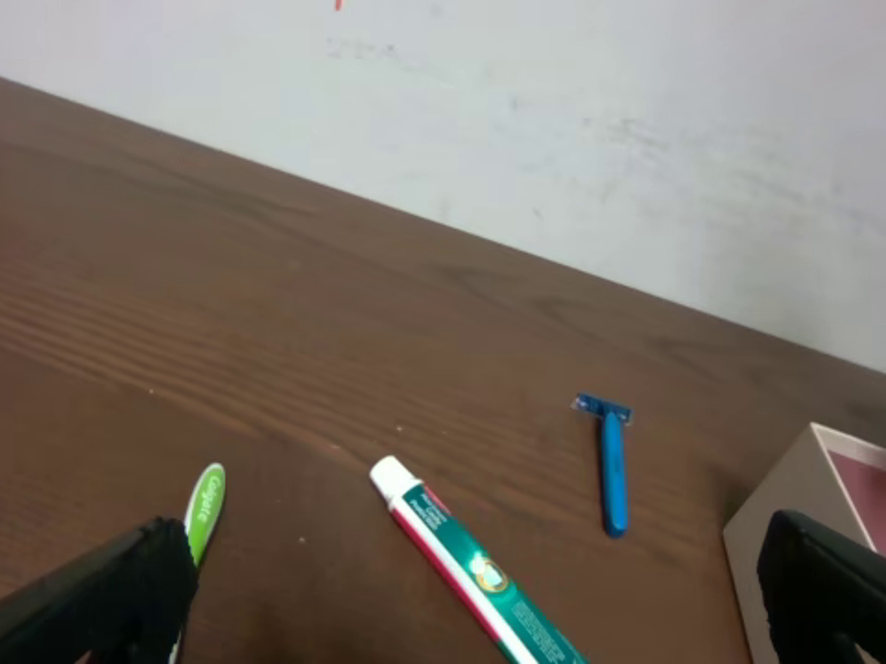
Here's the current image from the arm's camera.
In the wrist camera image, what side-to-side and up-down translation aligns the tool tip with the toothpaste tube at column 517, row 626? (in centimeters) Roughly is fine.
To center the toothpaste tube at column 517, row 626 on the tool axis, the gripper moves 2 cm right and 15 cm down.
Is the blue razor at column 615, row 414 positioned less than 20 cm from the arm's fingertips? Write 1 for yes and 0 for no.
0
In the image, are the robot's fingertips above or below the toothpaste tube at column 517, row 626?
In the image, the robot's fingertips are above the toothpaste tube at column 517, row 626.
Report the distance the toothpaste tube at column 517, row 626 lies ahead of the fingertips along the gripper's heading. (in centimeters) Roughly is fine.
Along the tool axis, the toothpaste tube at column 517, row 626 sits beyond the tool tip by 10 cm.
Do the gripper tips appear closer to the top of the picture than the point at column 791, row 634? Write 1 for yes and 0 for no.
1.
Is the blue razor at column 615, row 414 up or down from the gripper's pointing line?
For pointing at the blue razor at column 615, row 414, the required vertical shift in the gripper's own frame is down.
